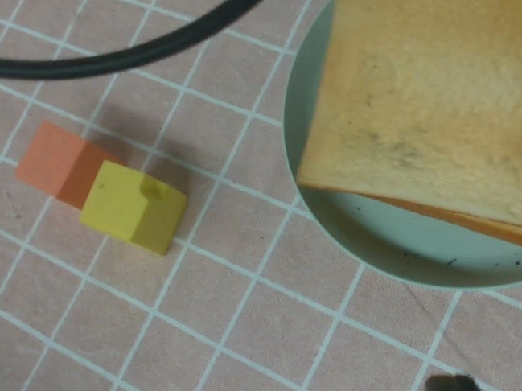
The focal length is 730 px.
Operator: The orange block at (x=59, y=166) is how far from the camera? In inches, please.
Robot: About 15.3 in
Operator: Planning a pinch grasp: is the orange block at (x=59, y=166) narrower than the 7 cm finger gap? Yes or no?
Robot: Yes
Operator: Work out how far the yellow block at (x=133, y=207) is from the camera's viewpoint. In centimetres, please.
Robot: About 36.7 cm
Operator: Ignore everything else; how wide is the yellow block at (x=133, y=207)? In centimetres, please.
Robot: About 4.7 cm
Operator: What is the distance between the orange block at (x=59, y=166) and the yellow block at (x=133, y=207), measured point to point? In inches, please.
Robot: About 2.1 in
